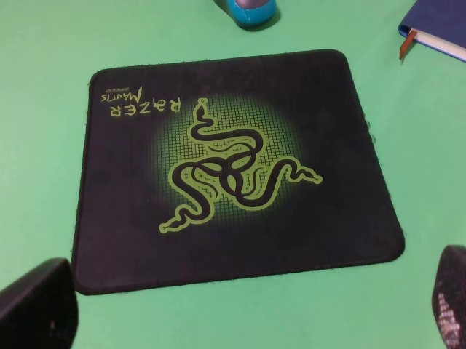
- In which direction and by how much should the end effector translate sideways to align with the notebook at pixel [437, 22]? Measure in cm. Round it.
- Right: 21 centimetres.
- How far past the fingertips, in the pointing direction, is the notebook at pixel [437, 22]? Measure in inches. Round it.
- 15 inches.
